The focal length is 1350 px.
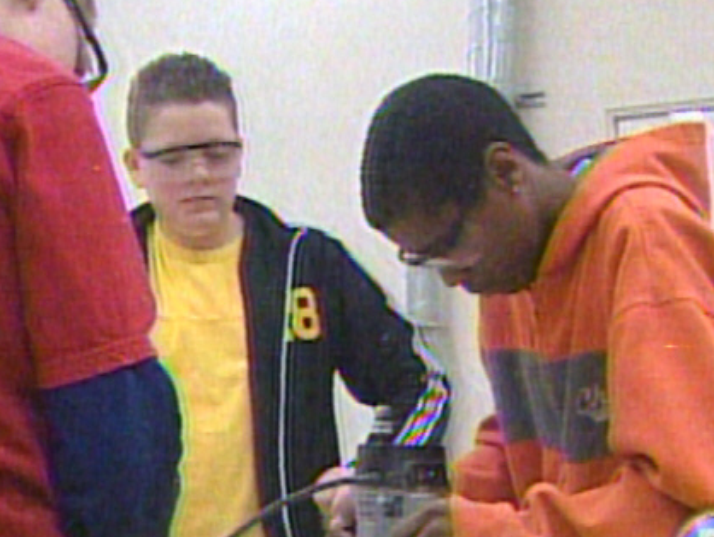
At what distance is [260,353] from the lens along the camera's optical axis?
1.50 metres

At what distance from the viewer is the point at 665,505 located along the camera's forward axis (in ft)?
2.83

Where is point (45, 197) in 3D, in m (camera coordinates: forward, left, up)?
(0.67, 0.15, 0.03)

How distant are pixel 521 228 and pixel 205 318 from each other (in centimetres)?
52

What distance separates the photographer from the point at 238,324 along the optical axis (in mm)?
1504

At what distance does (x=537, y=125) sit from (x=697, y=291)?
5.73ft

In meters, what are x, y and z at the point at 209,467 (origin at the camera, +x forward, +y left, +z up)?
(1.42, 0.16, -0.21)

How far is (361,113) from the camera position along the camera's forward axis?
2.46 metres

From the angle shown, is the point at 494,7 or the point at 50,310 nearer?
the point at 50,310

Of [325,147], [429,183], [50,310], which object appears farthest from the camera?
[325,147]

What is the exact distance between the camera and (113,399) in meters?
0.67

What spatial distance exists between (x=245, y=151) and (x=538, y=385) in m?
0.71

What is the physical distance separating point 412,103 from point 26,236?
481 mm

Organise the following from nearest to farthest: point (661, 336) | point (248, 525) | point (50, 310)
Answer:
point (50, 310), point (661, 336), point (248, 525)

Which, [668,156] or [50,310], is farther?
[668,156]

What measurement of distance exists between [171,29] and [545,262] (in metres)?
1.58

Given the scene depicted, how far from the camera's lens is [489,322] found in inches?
48.4

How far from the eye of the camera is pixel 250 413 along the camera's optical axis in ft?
4.82

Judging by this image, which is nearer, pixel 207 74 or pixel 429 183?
pixel 429 183

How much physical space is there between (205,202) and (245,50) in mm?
1110

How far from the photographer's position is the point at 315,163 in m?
2.62

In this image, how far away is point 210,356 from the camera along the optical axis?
4.81 feet

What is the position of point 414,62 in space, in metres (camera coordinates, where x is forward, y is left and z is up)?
(2.67, -0.11, 0.41)
